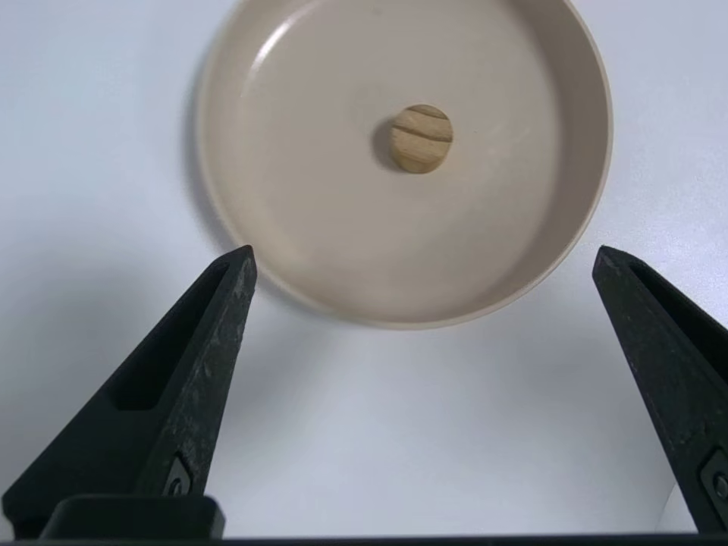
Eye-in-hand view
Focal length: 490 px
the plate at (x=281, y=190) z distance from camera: 27.7 centimetres
